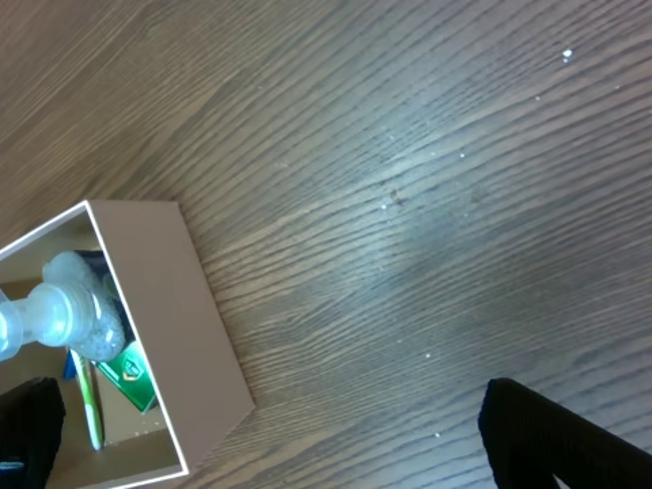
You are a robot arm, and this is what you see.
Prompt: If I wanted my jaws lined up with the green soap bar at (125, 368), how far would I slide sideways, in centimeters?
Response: 12.0 centimeters to the left

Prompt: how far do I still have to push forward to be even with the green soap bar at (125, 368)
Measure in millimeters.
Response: 224 millimeters

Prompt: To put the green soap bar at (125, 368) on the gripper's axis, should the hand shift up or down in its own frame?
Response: down

